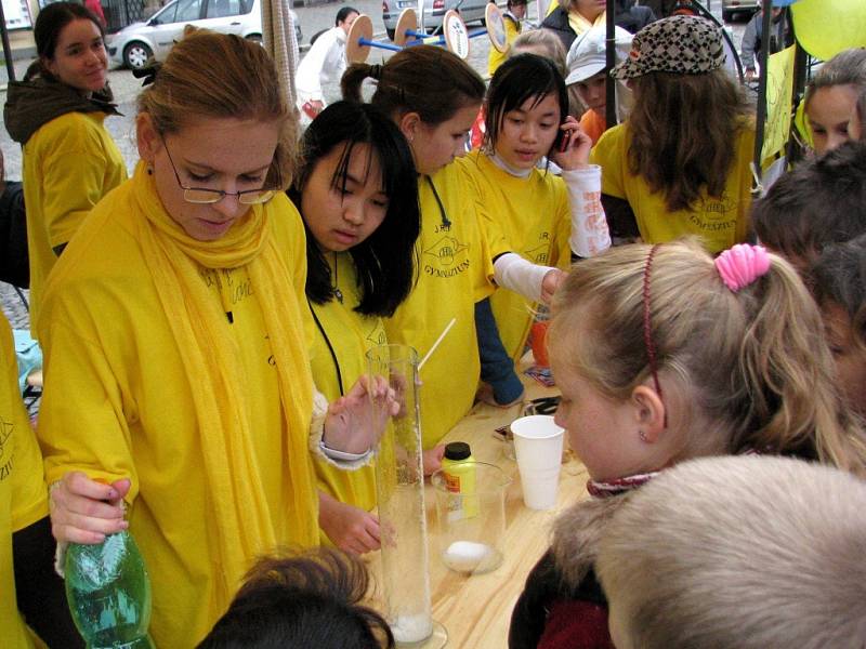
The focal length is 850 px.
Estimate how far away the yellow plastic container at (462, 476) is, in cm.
152.2
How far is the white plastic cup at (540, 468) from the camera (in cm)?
163.8
